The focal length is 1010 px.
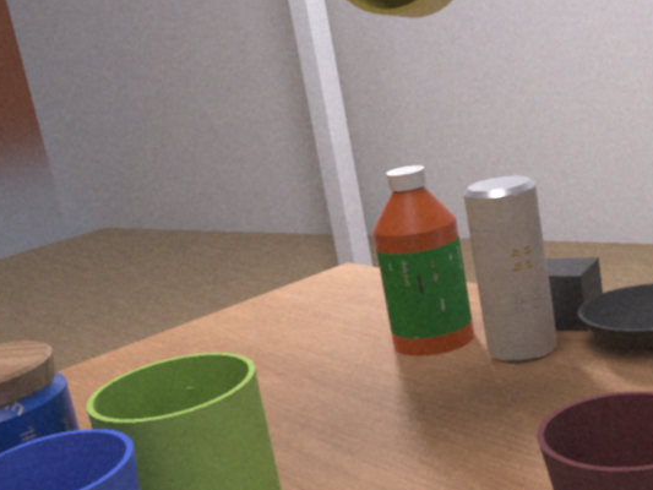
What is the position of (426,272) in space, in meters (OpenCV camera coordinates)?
(0.079, 0.022, 0.785)

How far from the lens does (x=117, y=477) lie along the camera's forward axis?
0.428m

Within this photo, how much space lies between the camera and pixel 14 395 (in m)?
0.498

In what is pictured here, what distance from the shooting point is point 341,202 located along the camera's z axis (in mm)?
2714

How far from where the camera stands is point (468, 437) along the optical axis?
645 mm

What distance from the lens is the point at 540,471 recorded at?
0.585 m

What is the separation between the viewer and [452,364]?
77.4cm

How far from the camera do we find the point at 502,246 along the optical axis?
28.54 inches

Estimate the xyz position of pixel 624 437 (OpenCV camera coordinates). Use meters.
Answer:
(0.143, 0.093, 0.479)

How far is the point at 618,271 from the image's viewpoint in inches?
112.92

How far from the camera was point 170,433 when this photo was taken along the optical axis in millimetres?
474
